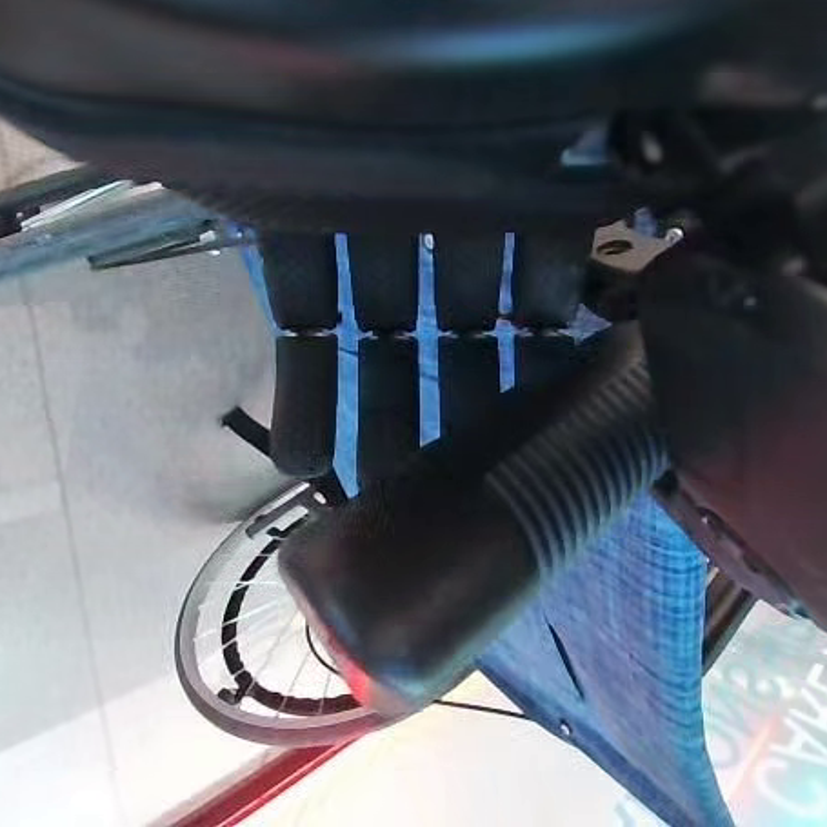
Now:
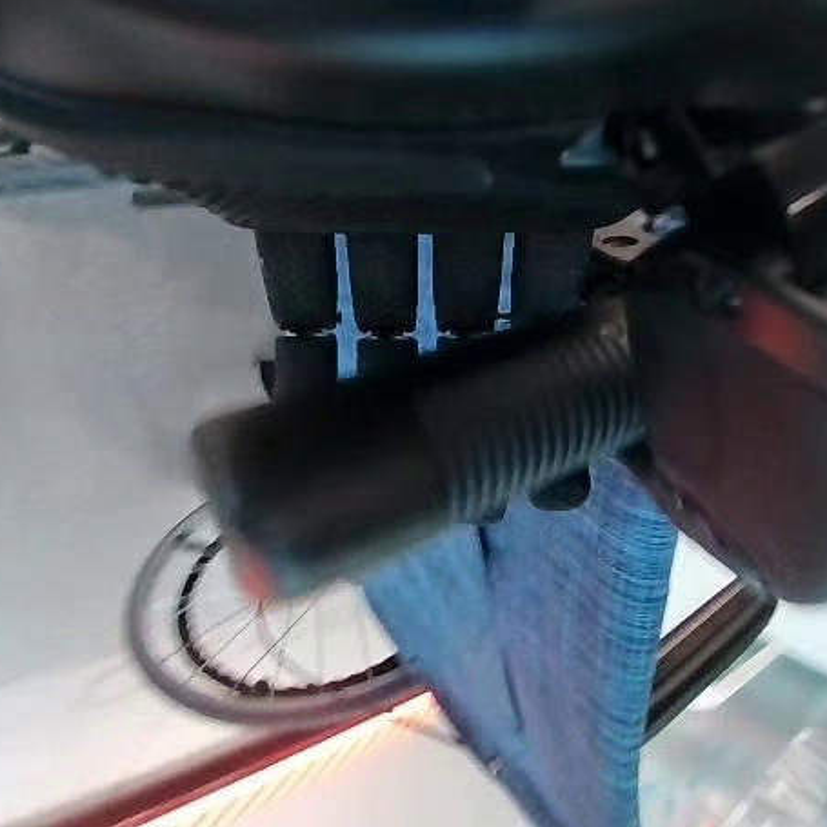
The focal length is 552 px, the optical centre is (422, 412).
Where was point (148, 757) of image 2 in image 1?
[221, 778]
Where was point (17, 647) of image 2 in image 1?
[75, 701]
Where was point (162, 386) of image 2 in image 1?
[164, 423]
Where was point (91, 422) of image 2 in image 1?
[102, 472]
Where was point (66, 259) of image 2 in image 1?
[45, 317]
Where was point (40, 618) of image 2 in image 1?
[92, 669]
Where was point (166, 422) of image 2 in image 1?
[174, 458]
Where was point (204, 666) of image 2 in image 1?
[252, 684]
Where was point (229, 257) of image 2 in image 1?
[204, 284]
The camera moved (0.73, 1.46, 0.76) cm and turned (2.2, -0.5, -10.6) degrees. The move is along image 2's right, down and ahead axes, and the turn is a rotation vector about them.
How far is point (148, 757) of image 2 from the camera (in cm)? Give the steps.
In image 1: (221, 778)
Lens distortion: small
Without the rotation = (221, 778) rotated by (-2.2, 0.5, 10.6) degrees = (154, 763)
Parallax in x = 154 − 148 = 6 px, too small to triangulate
Estimated depth ≈ 91.5 cm
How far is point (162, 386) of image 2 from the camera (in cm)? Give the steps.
In image 1: (164, 423)
Lens distortion: small
Without the rotation = (164, 423) rotated by (-2.2, 0.5, 10.6) degrees = (170, 397)
Parallax in y = 397 − 386 = 11 px
Pixels from centre = 397 − 412 = -15 px
Depth = (focal length × move down − pixels from centre × move ahead) ÷ parallax = (552 × 1.46 − (-15) × 0.76) ÷ 11 = (805.92 − (-11.4)) ÷ 11 = 817.32 ÷ 11 = 74.3 cm
